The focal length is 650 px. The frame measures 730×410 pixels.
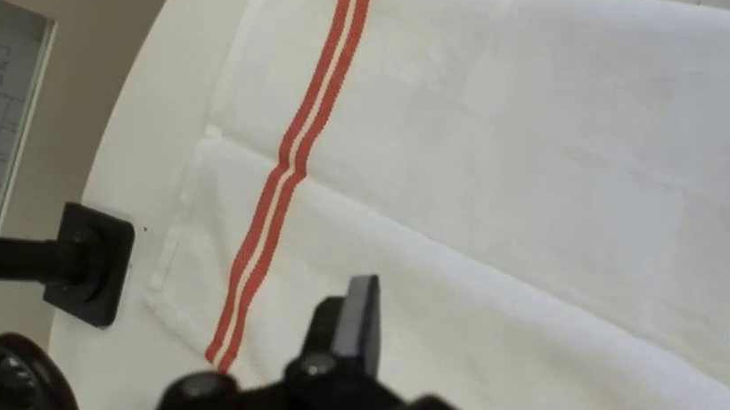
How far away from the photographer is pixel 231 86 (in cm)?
45.1

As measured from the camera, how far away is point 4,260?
462 mm

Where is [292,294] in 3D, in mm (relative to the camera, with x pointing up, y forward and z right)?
(-53, 391, -42)

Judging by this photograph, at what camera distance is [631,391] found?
0.27 meters

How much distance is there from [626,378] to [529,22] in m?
0.17

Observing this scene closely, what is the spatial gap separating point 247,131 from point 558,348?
0.810 feet

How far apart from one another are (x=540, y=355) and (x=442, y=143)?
120mm

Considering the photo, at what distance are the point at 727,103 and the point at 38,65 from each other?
4.963ft

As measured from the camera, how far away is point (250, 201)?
424 millimetres

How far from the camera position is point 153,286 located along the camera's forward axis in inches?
18.58

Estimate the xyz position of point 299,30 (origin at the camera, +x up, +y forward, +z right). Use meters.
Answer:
(0.109, 0.419, -0.040)

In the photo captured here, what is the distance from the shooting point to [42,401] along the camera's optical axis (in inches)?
13.04

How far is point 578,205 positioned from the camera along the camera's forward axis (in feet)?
0.95

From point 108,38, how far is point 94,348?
4.086 feet

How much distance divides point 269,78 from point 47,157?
4.278 feet

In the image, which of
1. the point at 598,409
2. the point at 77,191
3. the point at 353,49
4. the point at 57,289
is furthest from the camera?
the point at 77,191

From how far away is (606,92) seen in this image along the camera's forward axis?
290 millimetres

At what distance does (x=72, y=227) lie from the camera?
52.7cm

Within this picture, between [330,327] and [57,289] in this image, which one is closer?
[330,327]

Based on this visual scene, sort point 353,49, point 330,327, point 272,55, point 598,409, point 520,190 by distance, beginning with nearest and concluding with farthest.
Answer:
point 330,327, point 598,409, point 520,190, point 353,49, point 272,55

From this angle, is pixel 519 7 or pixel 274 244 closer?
pixel 519 7

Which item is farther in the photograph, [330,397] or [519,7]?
[519,7]

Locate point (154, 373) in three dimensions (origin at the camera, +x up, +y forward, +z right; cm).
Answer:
(-11.5, 45.9, -14.2)
